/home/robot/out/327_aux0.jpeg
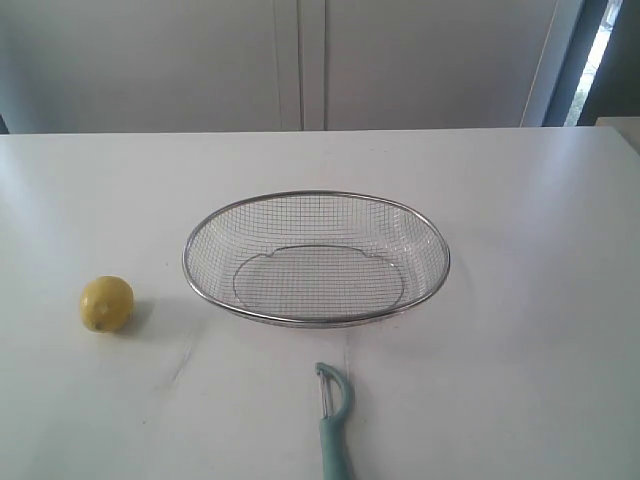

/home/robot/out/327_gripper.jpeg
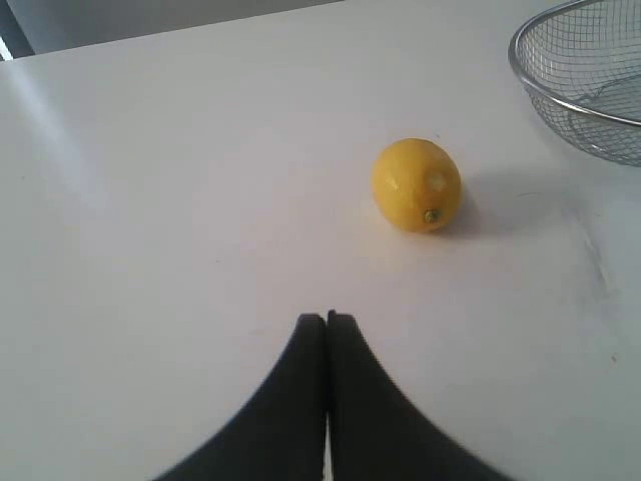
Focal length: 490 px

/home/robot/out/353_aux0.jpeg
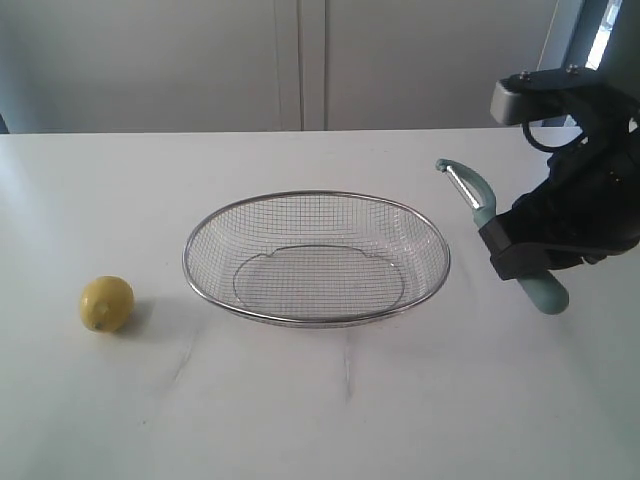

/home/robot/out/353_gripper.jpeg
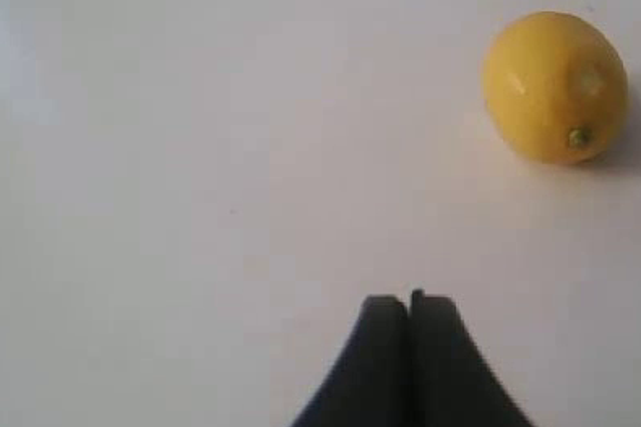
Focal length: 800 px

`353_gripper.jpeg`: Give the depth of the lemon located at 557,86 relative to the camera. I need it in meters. Approx. 0.282 meters.
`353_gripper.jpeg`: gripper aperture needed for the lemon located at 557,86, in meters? Approx. 0.052 meters.
